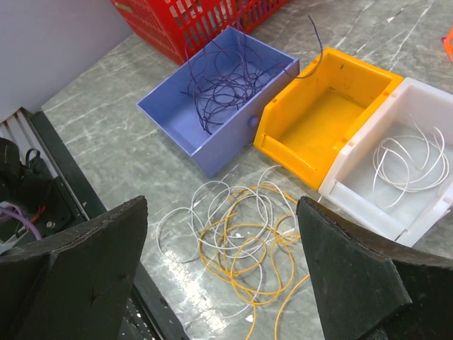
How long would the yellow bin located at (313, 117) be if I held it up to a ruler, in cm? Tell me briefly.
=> Judging from the image, the yellow bin located at (313, 117) is about 18.3 centimetres long.
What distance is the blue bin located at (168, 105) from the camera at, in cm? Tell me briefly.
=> The blue bin located at (168, 105) has a depth from the camera of 52.0 centimetres.
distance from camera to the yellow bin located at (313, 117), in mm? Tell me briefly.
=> Along the camera's viewing axis, the yellow bin located at (313, 117) is 455 millimetres out.
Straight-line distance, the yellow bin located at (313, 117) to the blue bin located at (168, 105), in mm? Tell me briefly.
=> Straight-line distance, the yellow bin located at (313, 117) to the blue bin located at (168, 105): 263 millimetres.
